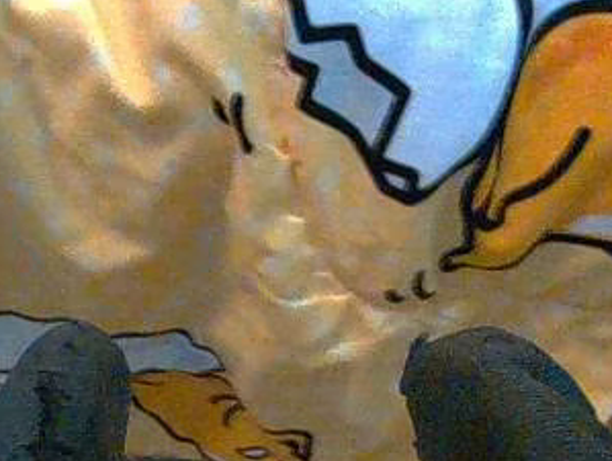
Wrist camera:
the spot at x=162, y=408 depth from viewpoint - 54.4 centimeters
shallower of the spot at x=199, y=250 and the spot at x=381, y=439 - the spot at x=199, y=250
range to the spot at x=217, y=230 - 38.7 centimeters
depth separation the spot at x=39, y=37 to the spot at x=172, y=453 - 26.7 centimeters
